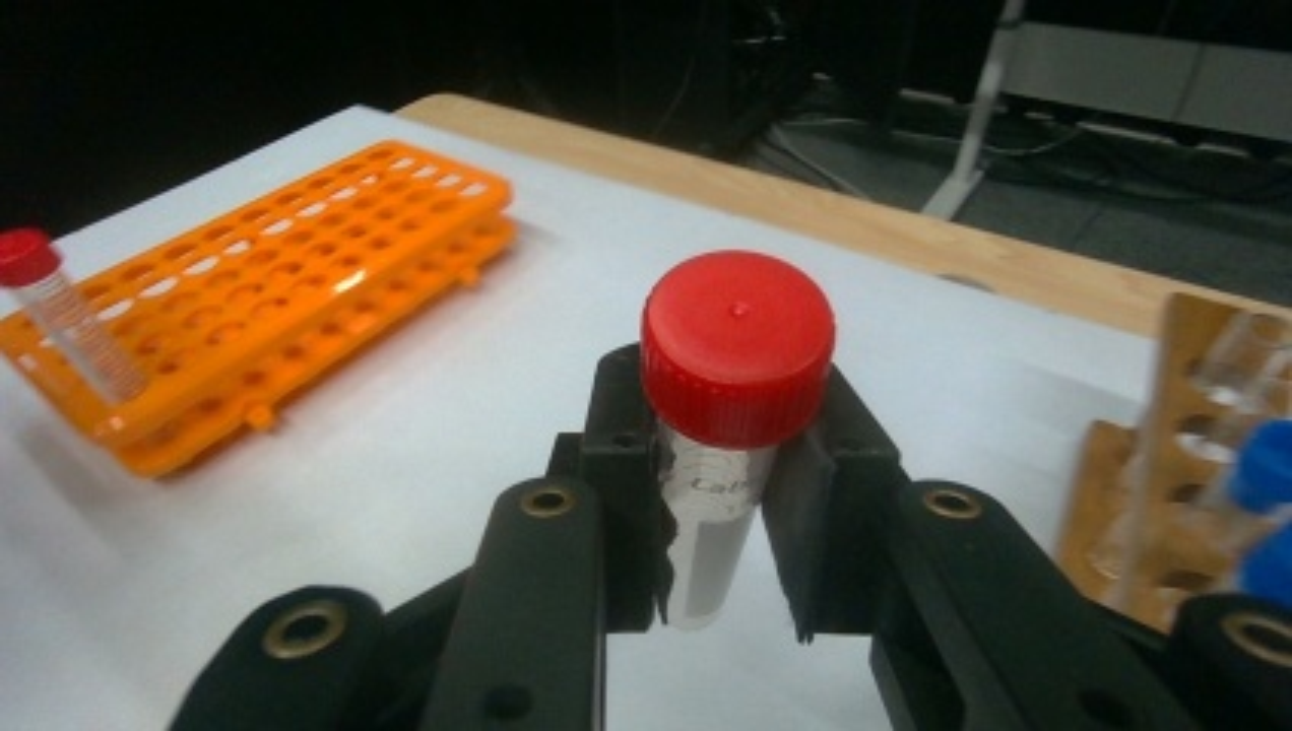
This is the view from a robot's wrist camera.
<question>How broad is the red cap at <738, 318>?</question>
<answer>1.8 cm.</answer>
<question>Which has the lower depth value, the red cap at <738, 318> or the orange tube rack at <254, 300>?
a: the red cap b: the orange tube rack</question>
<answer>a</answer>
